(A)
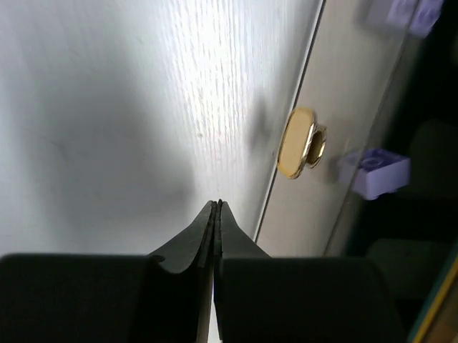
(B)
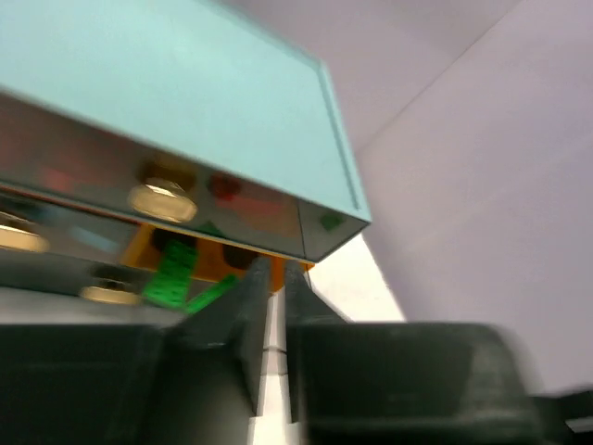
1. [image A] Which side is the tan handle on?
right
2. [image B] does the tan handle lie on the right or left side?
left
